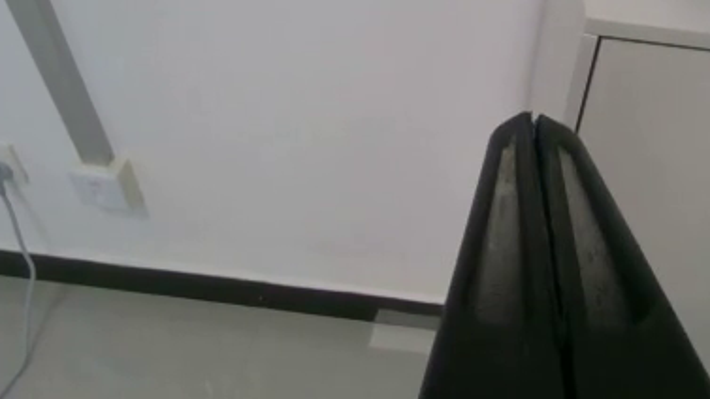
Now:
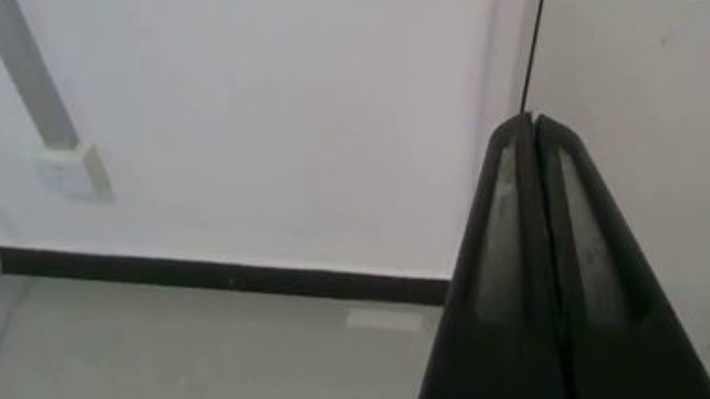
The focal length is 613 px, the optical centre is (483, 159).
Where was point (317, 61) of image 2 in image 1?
[352, 86]
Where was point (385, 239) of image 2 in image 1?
[415, 265]
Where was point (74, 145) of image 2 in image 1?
[109, 161]
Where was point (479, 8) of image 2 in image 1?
[522, 38]
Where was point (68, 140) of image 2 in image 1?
[104, 155]
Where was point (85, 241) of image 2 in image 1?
[118, 253]
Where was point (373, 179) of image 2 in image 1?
[406, 206]
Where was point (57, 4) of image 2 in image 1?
[95, 23]
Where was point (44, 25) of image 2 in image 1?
[82, 42]
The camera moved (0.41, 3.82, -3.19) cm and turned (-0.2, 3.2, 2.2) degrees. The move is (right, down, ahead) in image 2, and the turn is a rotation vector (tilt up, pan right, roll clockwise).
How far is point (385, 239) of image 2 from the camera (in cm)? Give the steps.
Match in image 1: (415, 265)
Lens distortion: small
Without the rotation = (415, 265) rotated by (0.2, -3.2, -2.2) degrees = (384, 267)
Parallax in y = 267 − 239 = 28 px
Pixels from centre = 267 − 159 = 108 px
Depth = (focal length × move down − pixels from centre × move ahead) ÷ parallax = (613 × 3.82 − 108 × (-3.19)) ÷ 28 = (2341.66 − (-344.52)) ÷ 28 = 2686.18 ÷ 28 = 95.9 cm
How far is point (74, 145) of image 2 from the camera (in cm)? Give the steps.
Match in image 1: (109, 161)
Lens distortion: small
Without the rotation = (109, 161) rotated by (0.2, -3.2, -2.2) degrees = (61, 174)
Parallax in y = 174 − 145 = 29 px
Pixels from centre = 174 − 159 = 15 px
Depth = (focal length × move down − pixels from centre × move ahead) ÷ parallax = (613 × 3.82 − 15 × (-3.19)) ÷ 29 = (2341.66 − (-47.85)) ÷ 29 = 2389.51 ÷ 29 = 82.4 cm
